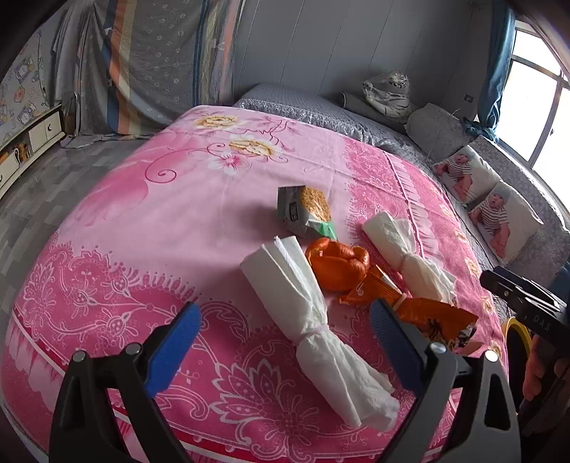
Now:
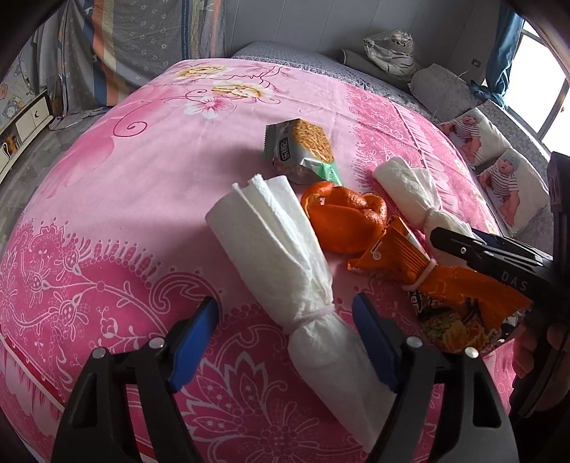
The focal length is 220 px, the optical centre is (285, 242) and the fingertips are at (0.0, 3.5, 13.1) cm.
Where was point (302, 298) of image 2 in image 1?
[305, 319]
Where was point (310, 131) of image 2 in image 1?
[313, 196]
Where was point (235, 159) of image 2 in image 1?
[254, 214]
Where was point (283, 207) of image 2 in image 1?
[293, 259]
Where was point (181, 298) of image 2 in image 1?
[217, 320]
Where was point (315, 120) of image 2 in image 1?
[316, 180]
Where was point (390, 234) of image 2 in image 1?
[369, 277]
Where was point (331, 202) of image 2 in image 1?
[327, 254]
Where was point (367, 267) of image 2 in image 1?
[354, 301]
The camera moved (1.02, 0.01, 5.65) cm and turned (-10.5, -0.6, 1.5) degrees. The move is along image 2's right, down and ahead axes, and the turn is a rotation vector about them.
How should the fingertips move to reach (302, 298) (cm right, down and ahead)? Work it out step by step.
Same point in image 1: (305, 319)
Lens distortion: too large to triangulate
Depth by eye: about 9.9 cm
Right of the camera = (x - centre x) * depth / focal length = (302 - 285) * 9.9 / 220 = 0.8 cm
Down from the camera = (y - centre y) * depth / focal length = (298 - 242) * 9.9 / 220 = 2.5 cm
From the fingertips = (right, down, depth) - fingertips = (0.8, 2.5, 9.9) - (0.0, 3.5, 13.1) = (0.8, -1.0, -3.2) cm
If I closed now, would that point be between the fingertips? maybe
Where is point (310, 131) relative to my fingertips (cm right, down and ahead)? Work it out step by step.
Same point in image 1: (313, 196)
Lens distortion: too large to triangulate
Depth by eye: about 17.2 cm
Right of the camera: about 2.2 cm
Down from the camera: about -9.6 cm
From the fingertips = (right, down, depth) - fingertips = (2.2, -9.6, 17.2) - (0.0, 3.5, 13.1) = (2.2, -13.1, 4.1) cm
If I closed now, would that point be between the fingertips? no
